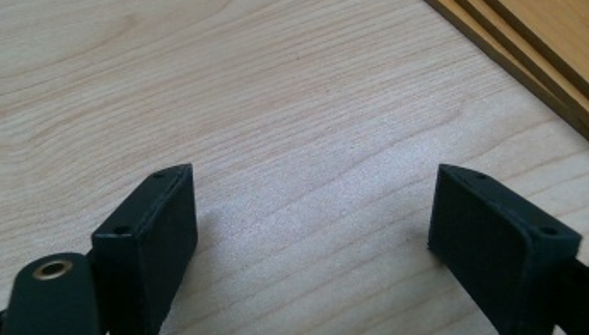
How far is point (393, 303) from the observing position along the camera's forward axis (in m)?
0.097

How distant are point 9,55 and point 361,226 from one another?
0.475ft

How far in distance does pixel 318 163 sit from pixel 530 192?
6.5 centimetres

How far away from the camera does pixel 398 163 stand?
119 millimetres

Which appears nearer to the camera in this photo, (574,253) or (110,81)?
(574,253)

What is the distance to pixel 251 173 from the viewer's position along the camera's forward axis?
0.115m

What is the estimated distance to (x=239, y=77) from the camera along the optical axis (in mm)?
135

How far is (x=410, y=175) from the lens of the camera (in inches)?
4.60

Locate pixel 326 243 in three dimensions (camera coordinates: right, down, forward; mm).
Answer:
(9, 21, 105)

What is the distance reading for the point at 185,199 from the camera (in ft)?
0.269

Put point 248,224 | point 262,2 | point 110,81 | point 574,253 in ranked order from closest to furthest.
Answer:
1. point 574,253
2. point 248,224
3. point 110,81
4. point 262,2

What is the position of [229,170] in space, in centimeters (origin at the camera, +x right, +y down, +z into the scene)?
(-2.0, 0.1, 11.5)

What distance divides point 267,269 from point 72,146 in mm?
76

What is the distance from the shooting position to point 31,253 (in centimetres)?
10.0

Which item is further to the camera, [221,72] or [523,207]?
[221,72]

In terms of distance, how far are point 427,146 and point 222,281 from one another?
77mm

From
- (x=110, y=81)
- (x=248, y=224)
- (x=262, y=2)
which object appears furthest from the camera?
(x=262, y=2)

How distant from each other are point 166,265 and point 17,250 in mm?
60

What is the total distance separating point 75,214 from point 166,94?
50 mm

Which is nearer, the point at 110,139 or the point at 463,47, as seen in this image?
the point at 110,139

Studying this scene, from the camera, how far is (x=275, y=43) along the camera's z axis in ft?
0.474

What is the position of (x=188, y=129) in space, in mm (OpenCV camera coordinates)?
(-36, -13, 123)

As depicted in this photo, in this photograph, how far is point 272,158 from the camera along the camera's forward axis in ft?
0.388
